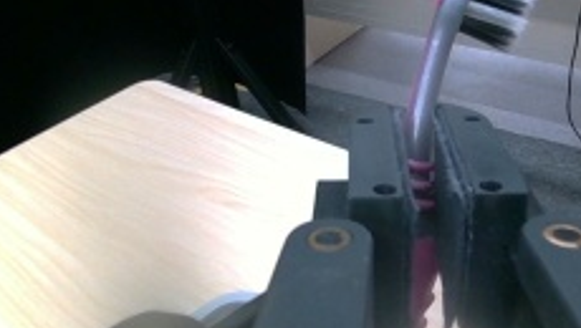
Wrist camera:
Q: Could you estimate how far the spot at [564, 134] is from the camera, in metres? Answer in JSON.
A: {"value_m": 1.55}
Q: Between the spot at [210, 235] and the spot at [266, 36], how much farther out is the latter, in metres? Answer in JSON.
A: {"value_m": 1.07}
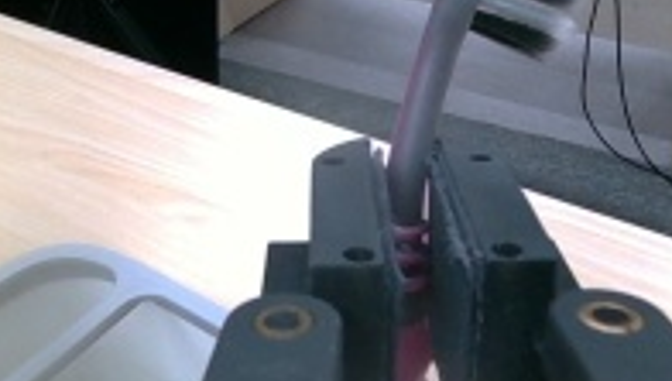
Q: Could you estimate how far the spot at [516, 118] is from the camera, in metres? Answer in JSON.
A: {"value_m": 1.71}
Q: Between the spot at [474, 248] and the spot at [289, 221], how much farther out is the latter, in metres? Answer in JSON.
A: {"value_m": 0.31}
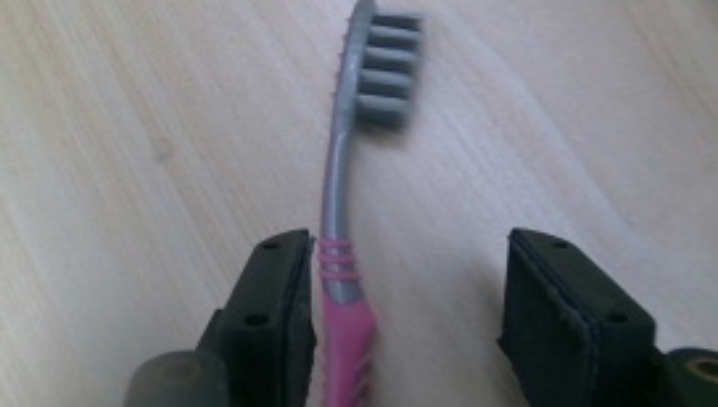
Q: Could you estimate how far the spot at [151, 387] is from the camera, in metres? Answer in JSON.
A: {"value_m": 0.06}
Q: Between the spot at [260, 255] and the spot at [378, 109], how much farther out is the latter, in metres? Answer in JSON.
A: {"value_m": 0.04}
